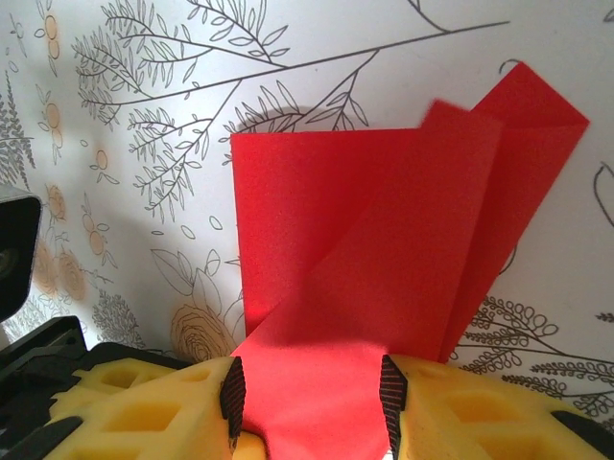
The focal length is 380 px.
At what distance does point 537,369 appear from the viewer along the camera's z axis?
2.90 inches

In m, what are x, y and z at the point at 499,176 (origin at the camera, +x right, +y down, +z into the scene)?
(0.035, -0.010, 0.068)

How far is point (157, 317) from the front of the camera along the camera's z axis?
15.5 cm

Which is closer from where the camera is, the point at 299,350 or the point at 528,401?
the point at 528,401

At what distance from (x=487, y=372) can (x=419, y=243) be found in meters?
0.032

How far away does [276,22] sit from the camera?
90 millimetres

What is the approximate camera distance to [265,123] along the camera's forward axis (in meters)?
0.099

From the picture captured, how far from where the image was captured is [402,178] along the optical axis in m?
0.077

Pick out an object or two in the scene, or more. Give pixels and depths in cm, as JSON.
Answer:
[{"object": "paper", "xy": [384, 241], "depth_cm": 8.2}]

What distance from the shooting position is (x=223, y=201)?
4.56 inches

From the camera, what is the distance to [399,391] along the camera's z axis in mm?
80

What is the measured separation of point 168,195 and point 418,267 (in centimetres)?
9.2

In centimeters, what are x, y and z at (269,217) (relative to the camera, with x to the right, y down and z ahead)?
(-1.1, -0.3, 10.1)

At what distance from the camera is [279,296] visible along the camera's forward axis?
108mm

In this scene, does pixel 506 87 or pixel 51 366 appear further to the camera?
pixel 51 366

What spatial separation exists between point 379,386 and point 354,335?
15mm

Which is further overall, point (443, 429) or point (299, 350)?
point (299, 350)
